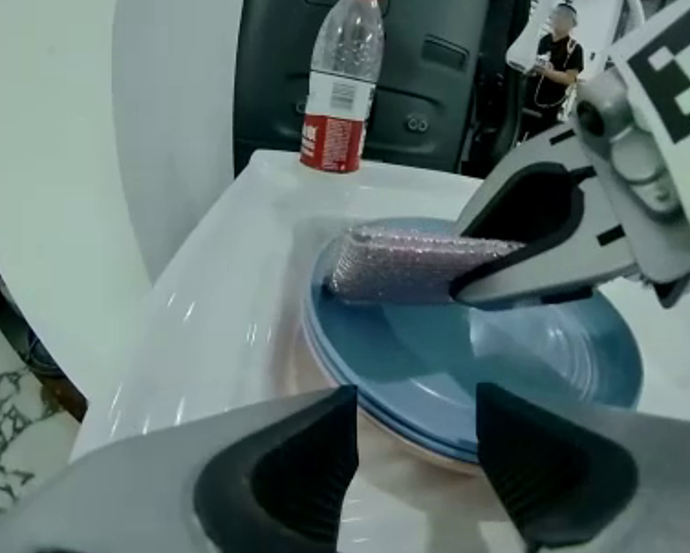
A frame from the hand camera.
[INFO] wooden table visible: no
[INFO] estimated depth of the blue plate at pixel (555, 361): 12.9 cm
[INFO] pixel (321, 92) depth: 21.8 cm
